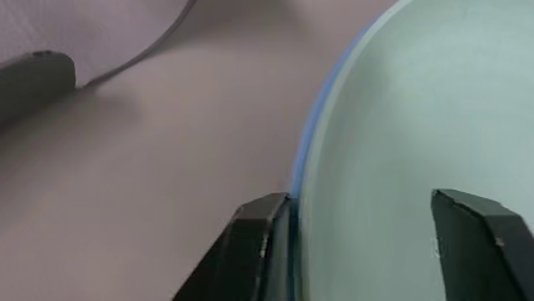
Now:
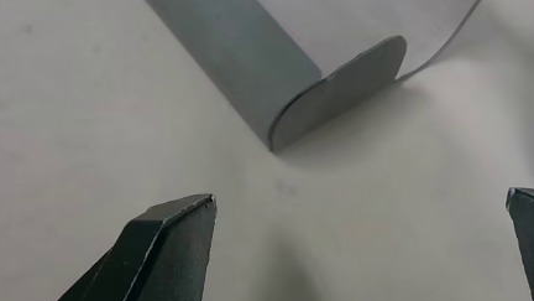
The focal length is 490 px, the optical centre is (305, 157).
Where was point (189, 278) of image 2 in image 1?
on the gripper
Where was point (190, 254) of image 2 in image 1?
on the gripper
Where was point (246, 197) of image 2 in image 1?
out of view
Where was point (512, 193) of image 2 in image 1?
on the gripper
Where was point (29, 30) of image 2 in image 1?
out of view
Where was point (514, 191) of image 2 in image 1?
on the gripper
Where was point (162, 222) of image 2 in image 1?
on the gripper
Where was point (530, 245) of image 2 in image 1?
on the gripper
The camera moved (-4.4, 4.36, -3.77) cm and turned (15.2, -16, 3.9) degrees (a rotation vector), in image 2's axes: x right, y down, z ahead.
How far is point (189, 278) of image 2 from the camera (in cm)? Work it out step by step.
Match in image 1: it moves with the camera, so can't triangulate
Estimated depth ≈ 8.4 cm
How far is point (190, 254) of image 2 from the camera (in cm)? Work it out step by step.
Match in image 1: it moves with the camera, so can't triangulate
Estimated depth ≈ 8.6 cm
